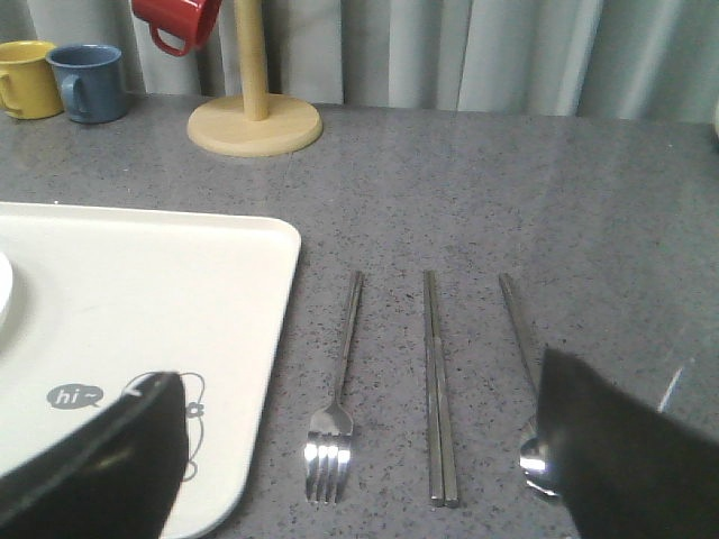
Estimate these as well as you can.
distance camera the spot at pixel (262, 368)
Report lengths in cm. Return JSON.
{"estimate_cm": 34.6}

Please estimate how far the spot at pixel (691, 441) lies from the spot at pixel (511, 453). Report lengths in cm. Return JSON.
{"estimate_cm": 24.4}

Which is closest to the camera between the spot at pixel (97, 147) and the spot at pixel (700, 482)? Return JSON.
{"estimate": "spot at pixel (700, 482)"}

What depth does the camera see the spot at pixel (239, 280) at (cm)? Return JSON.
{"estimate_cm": 41.5}

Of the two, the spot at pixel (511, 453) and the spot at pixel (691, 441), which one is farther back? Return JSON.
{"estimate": "spot at pixel (511, 453)"}

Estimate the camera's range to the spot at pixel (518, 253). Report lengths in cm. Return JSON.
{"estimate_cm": 45.8}

